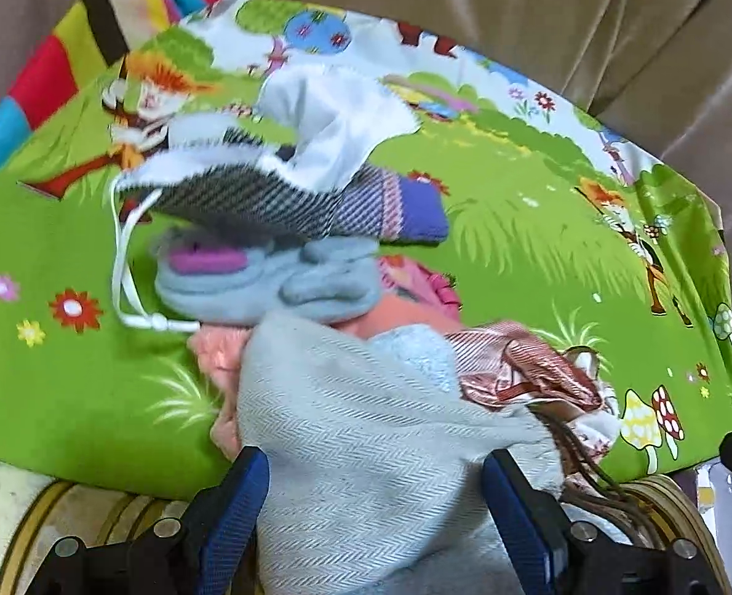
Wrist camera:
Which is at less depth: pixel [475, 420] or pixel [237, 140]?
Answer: Pixel [475, 420] is closer.
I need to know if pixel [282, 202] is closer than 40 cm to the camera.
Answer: Yes.
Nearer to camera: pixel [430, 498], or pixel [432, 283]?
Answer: Looks like pixel [430, 498].
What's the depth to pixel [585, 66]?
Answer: Roughly 49.0 cm.
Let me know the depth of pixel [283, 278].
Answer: 17.5 cm from the camera.
